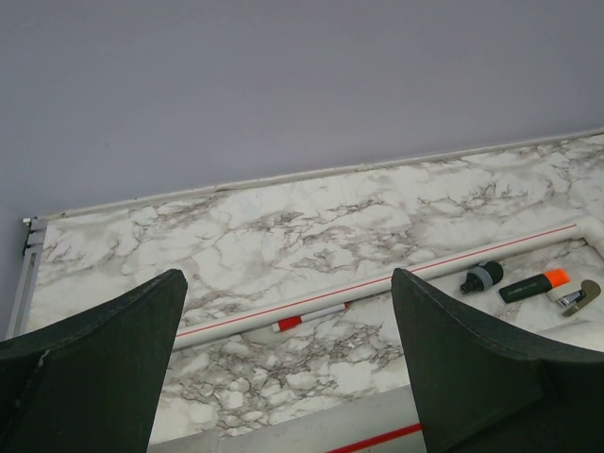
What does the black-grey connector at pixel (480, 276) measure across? 3.5 cm.
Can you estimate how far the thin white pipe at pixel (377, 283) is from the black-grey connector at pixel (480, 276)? 14.7 cm.
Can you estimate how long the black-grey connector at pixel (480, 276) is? 6.9 cm.
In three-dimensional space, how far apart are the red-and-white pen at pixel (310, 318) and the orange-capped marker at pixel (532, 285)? 33.3 cm.
